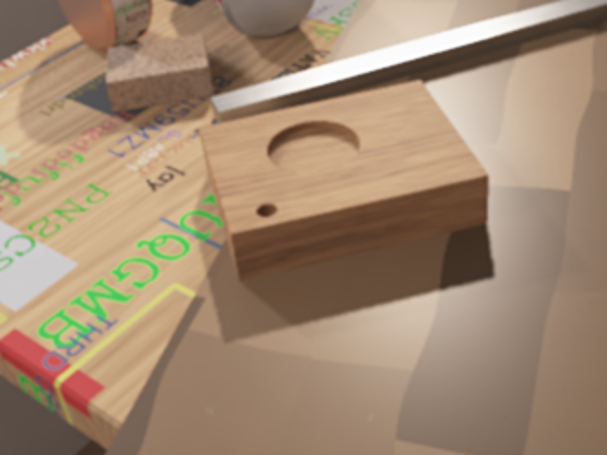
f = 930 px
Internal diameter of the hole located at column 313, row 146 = 47mm
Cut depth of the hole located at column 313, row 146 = 5mm
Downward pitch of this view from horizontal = 39°
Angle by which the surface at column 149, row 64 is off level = 0°
